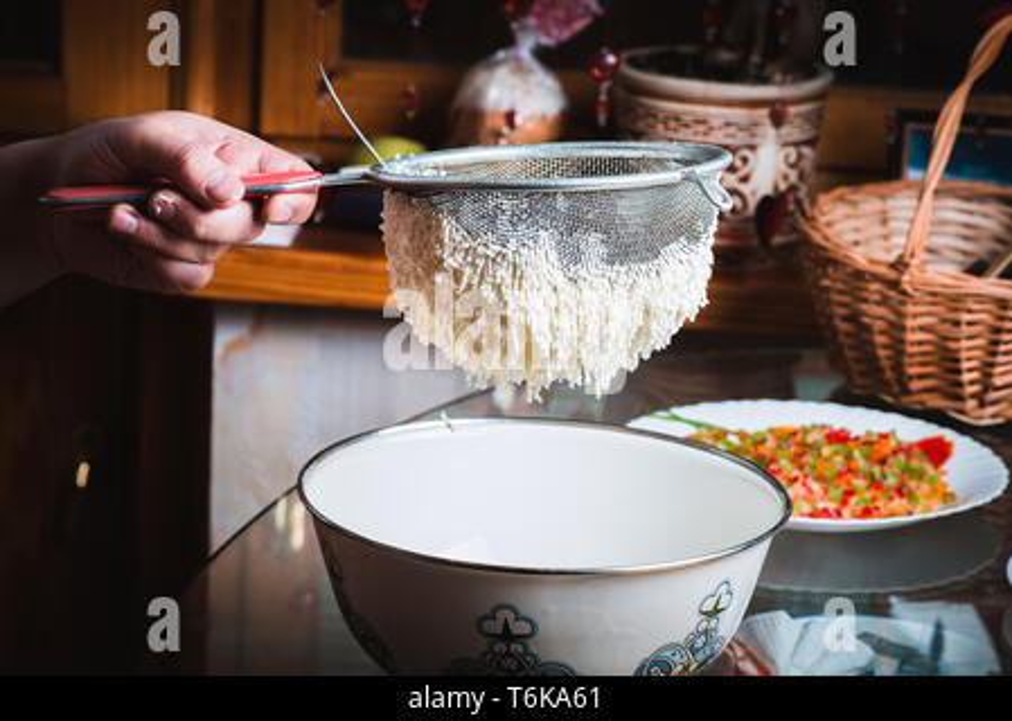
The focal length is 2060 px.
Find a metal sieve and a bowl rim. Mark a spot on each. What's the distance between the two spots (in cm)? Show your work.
Metal sieve: at (528, 194), depth ≈ 102.7 cm
Bowl rim: at (542, 422), depth ≈ 107.7 cm
Difference in the image plane ≈ 11.5 cm
Depth difference = 107.7 - 102.7 = 5.0 cm
Straight-line distance = sqrt(difference in the image plane^2 + depth difference^2) = sqrt(11.5^2 + 5.0^2) = 12.5 cm
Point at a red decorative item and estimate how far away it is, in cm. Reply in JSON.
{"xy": [602, 79], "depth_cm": 172.3}
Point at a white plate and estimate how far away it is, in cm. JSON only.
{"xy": [760, 415], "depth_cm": 131.2}
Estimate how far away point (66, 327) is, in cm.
173.7
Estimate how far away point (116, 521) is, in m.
1.847
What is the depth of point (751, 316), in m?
1.643
